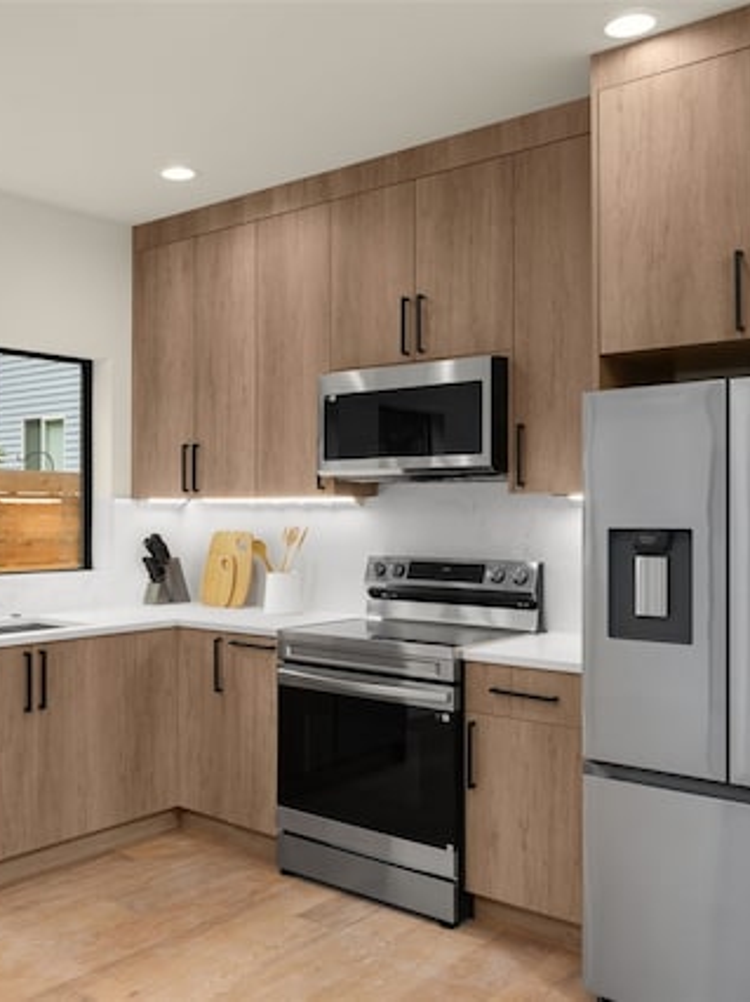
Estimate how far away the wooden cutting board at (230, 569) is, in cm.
447.3
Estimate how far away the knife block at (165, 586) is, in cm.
464.1
